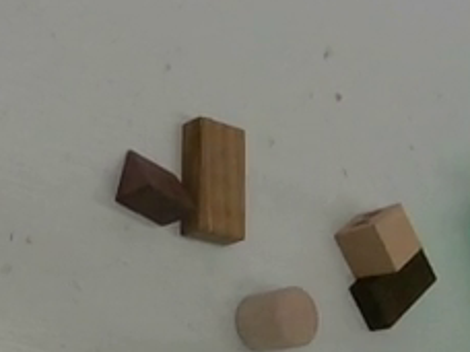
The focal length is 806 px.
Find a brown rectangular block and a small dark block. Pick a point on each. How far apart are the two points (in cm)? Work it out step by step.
Brown rectangular block: at (215, 178), depth ≈ 39.3 cm
Small dark block: at (149, 183), depth ≈ 36.3 cm
Offset across the image ≈ 3.3 cm
Depth offset = 39.3 - 36.3 = 3.0 cm
Straight-line distance = √(offset across the image² + depth offset²) = √(3.3² + 3.0²) = 4.5 cm
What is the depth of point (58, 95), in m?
0.365
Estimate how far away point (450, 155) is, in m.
0.543
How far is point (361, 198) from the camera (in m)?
0.479
